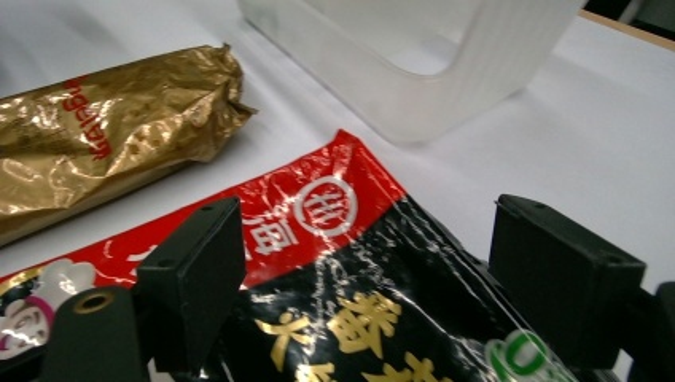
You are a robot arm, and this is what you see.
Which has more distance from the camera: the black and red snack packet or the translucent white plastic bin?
translucent white plastic bin

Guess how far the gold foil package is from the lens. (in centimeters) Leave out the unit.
16.2

